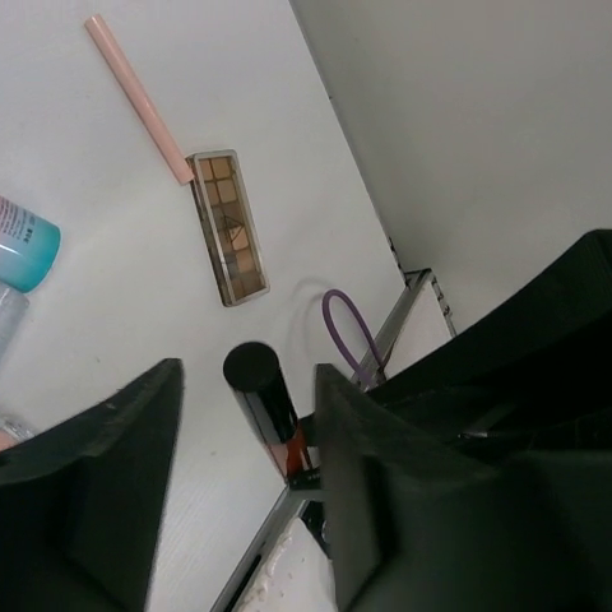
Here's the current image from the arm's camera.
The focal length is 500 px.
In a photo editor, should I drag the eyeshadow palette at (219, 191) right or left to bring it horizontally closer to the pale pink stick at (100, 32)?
Left.
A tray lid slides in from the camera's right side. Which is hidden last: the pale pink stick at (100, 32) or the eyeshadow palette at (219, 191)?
The pale pink stick.
